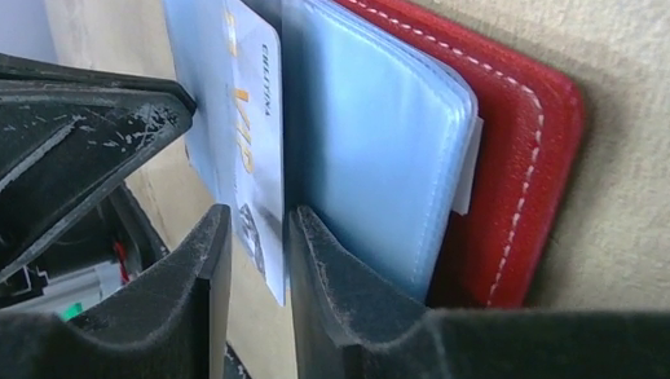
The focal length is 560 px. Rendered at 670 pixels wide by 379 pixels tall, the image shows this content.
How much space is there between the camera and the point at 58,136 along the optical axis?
16.5 cm

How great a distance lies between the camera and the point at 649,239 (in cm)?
7.7

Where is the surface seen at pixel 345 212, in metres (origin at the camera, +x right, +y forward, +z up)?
(0.002, 0.123, -0.005)

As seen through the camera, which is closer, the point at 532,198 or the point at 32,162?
the point at 532,198

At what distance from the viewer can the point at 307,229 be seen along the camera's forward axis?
12.1cm

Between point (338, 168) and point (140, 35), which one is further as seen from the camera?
point (140, 35)

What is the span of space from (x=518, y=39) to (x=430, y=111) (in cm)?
1.6

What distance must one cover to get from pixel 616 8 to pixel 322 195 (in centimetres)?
7.4

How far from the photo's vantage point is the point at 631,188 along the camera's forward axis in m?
0.077

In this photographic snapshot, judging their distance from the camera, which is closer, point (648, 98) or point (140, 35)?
point (648, 98)

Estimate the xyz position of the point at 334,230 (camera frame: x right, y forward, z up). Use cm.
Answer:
(-0.1, 13.0, -0.9)

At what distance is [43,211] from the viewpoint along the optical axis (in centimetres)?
17.4

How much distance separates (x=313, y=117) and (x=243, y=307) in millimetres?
140

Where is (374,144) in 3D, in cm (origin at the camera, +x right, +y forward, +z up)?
(0.7, 10.5, 0.8)

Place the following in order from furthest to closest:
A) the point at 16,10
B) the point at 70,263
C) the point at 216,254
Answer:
the point at 16,10
the point at 70,263
the point at 216,254

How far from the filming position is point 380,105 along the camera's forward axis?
10.0 centimetres

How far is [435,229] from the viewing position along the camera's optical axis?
9.7cm

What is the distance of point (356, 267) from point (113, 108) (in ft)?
0.343

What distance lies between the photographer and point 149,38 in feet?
0.815

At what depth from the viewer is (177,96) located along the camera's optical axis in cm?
17.7

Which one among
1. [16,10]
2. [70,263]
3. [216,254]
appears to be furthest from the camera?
[16,10]

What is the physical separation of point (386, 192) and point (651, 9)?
0.051 meters
